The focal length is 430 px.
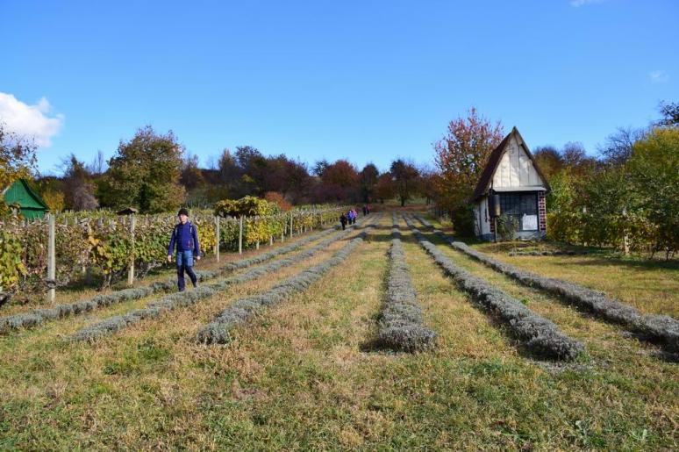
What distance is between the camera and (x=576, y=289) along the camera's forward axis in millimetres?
8477

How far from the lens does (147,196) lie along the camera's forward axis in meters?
40.4

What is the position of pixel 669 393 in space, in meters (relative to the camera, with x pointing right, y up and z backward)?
(3.05, -1.55, -3.95)

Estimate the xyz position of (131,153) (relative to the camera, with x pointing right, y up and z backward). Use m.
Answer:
(-19.45, 6.80, -39.94)

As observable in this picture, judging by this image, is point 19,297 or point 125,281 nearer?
point 19,297

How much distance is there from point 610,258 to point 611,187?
4798 millimetres

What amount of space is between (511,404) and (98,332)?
5276 millimetres

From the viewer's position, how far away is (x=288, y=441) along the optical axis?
340 cm

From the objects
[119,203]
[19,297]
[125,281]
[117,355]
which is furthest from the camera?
[119,203]

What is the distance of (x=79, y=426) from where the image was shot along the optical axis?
3621 mm

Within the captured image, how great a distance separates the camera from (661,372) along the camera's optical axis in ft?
14.7

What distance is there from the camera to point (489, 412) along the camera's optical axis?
373 cm

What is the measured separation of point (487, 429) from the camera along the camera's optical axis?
3.47 m

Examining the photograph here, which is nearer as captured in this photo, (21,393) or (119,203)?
(21,393)

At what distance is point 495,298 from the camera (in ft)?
24.8

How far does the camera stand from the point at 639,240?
15.4 m

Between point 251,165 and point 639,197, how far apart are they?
55.8 meters

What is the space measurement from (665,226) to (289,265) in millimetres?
12065

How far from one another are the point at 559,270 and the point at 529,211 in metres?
11.9

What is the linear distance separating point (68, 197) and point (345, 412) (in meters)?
65.3

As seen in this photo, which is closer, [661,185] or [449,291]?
[449,291]

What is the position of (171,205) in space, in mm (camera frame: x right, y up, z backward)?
(-16261, 1953, -41406)

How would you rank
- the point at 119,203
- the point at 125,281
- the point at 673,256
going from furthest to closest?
the point at 119,203, the point at 673,256, the point at 125,281
